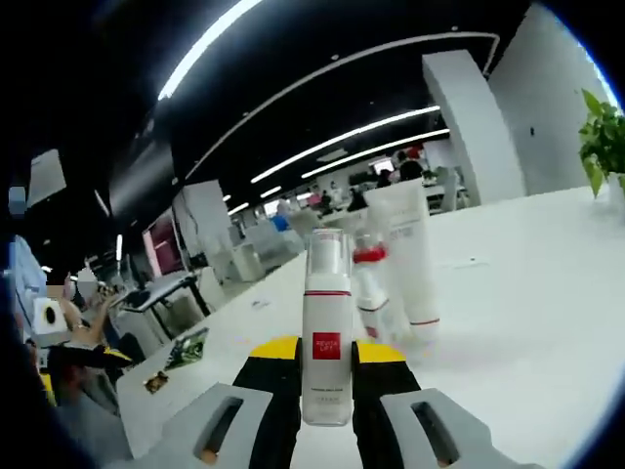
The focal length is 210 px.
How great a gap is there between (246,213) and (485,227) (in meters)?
5.212

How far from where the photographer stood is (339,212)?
3.036 m

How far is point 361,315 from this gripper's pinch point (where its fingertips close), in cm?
8.5

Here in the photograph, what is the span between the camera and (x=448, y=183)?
173.2 cm

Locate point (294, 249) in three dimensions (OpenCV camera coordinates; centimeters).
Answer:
(-42.3, 6.1, 274.4)

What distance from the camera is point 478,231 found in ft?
1.626

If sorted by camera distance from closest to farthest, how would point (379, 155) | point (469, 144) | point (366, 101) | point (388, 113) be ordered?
1. point (469, 144)
2. point (366, 101)
3. point (388, 113)
4. point (379, 155)

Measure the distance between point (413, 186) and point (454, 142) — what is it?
288.5cm

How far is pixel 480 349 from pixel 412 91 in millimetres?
4146

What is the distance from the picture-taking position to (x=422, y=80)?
2.406m

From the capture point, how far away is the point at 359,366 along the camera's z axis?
79 mm

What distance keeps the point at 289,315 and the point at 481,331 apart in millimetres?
361

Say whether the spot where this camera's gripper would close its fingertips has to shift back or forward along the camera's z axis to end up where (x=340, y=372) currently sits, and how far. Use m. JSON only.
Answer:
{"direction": "back", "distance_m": 0.033}

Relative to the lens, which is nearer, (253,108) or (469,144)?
(469,144)

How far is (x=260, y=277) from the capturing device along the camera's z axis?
3.255 metres

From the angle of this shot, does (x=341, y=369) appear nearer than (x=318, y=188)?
Yes

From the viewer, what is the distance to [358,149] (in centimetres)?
477.8

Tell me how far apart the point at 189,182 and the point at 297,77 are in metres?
3.476

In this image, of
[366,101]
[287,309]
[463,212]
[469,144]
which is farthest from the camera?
[366,101]

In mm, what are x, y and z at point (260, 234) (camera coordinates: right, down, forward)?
(-923, -142, 2791)

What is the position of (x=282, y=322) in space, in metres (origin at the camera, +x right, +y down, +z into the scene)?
(-0.088, 0.158, 0.393)

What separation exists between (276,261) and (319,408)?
2729 mm

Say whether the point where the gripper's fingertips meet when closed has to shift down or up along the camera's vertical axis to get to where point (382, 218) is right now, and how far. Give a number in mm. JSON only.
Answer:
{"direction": "up", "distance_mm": 81}

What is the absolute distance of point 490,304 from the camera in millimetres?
218

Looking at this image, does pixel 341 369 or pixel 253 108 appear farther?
pixel 253 108

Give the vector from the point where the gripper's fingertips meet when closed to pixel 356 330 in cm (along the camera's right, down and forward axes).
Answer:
(3.6, 7.6, 16.8)

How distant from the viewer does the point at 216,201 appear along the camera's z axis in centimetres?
436.3
